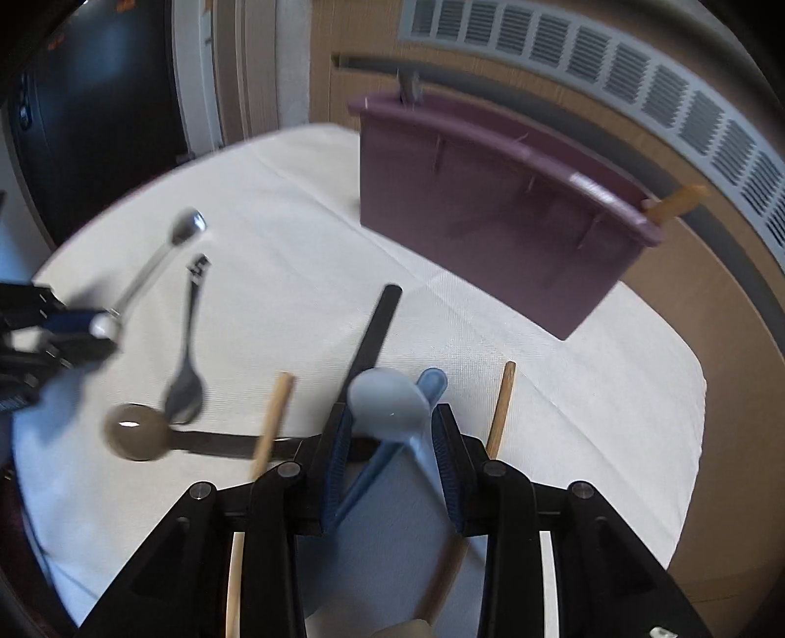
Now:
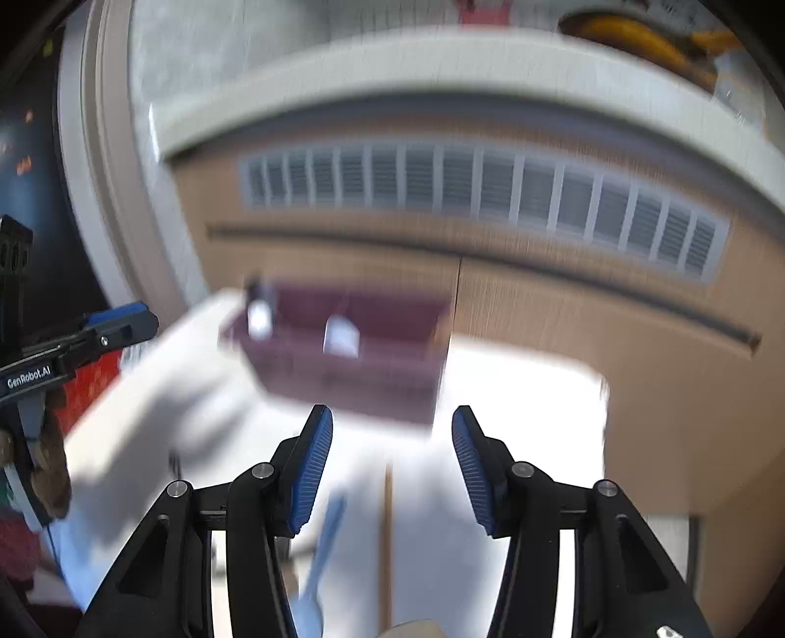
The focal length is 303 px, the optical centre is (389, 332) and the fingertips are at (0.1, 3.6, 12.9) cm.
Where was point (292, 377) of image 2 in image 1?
[428, 194]
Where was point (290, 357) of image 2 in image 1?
[445, 139]
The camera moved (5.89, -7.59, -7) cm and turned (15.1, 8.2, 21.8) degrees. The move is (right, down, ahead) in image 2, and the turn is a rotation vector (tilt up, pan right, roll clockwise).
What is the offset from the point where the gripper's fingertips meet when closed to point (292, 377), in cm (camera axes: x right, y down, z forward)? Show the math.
Same point in image 1: (428, 194)
Lens distortion: too large to triangulate
Depth by eye ~ 26.6 cm
Right of the camera ~ -8.9 cm
Down from the camera ~ 4.1 cm
From the fingertips = (right, down, depth) - fingertips = (-8.9, 4.1, 26.6) - (0.1, 3.6, 12.9) = (-9.0, 0.5, 13.7) cm
If I closed now, would that point be between the fingertips? no
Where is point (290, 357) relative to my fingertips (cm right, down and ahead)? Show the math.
Same point in image 1: (445, 139)
Lens distortion: too large to triangulate
Depth by eye ~ 23.9 cm
Right of the camera ~ -8.2 cm
Down from the camera ~ 2.0 cm
From the fingertips = (right, down, depth) - fingertips = (-8.2, 2.0, 23.9) - (0.1, 3.6, 12.9) = (-8.3, -1.6, 11.0) cm
If I closed now, would that point be between the fingertips? no
